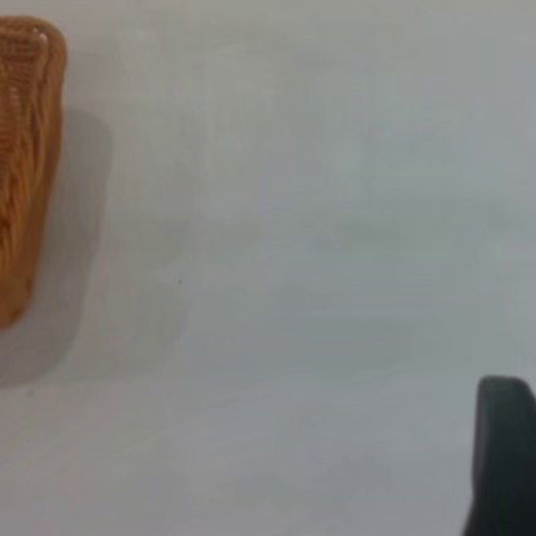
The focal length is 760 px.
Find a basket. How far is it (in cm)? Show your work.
Pixel: (9, 60)
Edges: (9, 18), (9, 324)
Size in pixels = 324 - 18 = 306 px
Actual size ~ 18.4 cm
Depth = focal length * actual size / size in pixels = 760 * 18.4 / 306 = 45.7 cm
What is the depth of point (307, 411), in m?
0.434
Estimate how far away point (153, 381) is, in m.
0.441
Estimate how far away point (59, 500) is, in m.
0.406
